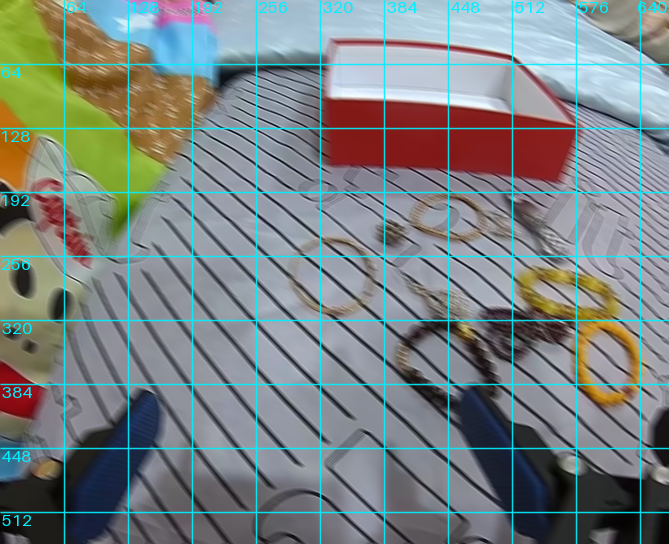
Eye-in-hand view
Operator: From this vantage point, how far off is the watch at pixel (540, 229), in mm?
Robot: 260 mm
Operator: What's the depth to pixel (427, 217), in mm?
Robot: 272 mm
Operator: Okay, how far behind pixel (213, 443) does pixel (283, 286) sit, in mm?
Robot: 62 mm
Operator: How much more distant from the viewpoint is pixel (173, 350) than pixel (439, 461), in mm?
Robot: 38 mm
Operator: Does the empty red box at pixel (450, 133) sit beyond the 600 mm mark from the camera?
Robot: no
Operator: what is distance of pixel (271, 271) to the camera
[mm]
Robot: 242 mm
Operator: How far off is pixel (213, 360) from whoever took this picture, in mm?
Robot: 203 mm
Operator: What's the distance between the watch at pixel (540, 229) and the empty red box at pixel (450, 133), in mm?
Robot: 105 mm
